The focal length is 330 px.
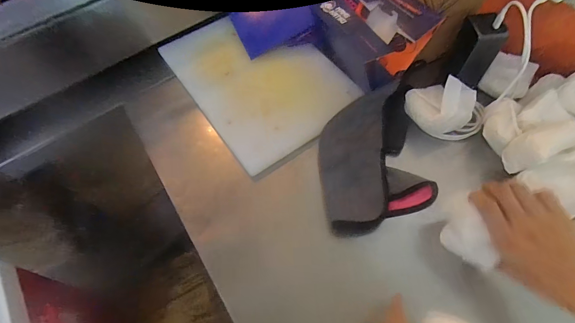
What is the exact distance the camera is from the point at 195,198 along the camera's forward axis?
0.505 meters

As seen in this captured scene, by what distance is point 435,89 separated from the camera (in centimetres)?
53.7

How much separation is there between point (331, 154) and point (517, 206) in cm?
24.4

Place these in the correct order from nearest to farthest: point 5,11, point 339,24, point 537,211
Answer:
1. point 537,211
2. point 339,24
3. point 5,11

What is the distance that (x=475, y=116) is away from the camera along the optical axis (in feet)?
1.824

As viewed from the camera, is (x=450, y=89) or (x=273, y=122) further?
(x=273, y=122)

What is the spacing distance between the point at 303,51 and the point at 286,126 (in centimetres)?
17.1

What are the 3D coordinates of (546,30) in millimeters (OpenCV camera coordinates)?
(448, -226, 568)

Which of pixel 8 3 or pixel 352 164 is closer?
pixel 352 164

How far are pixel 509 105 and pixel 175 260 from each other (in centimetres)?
80.0

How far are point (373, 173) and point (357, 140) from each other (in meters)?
0.059

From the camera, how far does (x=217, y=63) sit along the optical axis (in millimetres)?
616

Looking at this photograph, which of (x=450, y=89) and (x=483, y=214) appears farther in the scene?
(x=450, y=89)

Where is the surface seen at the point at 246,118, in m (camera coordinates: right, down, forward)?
(-0.071, -0.074, 0.564)

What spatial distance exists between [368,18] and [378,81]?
0.124 meters

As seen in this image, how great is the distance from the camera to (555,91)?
486mm

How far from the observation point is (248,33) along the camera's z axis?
63.1cm

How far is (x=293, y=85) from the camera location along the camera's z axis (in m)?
0.604

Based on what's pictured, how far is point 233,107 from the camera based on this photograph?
1.884ft

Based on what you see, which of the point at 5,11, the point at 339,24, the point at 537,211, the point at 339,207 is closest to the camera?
the point at 537,211

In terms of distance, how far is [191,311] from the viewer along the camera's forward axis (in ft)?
2.588

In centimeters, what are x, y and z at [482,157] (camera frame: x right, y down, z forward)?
(31.8, -0.7, 53.5)

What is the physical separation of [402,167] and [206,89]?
1.224ft
